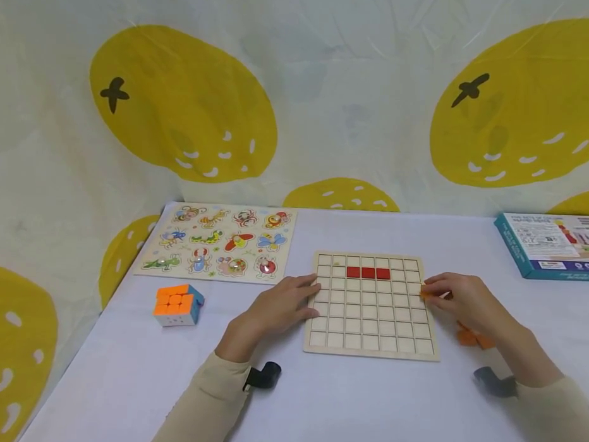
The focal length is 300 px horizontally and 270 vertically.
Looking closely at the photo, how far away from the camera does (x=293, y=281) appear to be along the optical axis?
53.0cm

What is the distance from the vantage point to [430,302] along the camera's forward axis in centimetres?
49.4

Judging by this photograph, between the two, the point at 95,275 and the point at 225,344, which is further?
the point at 95,275

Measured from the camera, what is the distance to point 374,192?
2.119 feet

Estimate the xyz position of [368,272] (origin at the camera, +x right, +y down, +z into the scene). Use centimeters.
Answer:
(14.7, 11.2, 57.5)

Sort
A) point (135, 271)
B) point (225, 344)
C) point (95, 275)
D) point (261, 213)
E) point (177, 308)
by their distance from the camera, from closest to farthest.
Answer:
1. point (225, 344)
2. point (177, 308)
3. point (95, 275)
4. point (135, 271)
5. point (261, 213)

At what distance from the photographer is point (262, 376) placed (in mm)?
446

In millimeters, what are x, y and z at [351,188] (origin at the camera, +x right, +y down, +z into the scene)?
(128, -80, 648)

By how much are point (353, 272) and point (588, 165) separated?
508mm

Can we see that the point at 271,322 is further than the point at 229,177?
No

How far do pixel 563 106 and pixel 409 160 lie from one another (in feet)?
0.844

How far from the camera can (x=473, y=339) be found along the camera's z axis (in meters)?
0.466

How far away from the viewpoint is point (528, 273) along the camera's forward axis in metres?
0.533

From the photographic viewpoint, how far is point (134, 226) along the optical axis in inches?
26.08

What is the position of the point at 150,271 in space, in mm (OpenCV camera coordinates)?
(-287, 112, 624)

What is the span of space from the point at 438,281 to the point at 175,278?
48.8 centimetres

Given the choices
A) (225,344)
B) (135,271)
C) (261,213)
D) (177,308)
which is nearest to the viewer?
(225,344)

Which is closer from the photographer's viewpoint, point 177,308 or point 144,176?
point 177,308

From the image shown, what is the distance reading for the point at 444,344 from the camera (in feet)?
1.531

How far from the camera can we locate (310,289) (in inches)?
20.75

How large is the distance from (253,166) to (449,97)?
0.395m

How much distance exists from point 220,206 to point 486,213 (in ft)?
2.080

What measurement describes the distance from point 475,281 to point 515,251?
0.755 feet
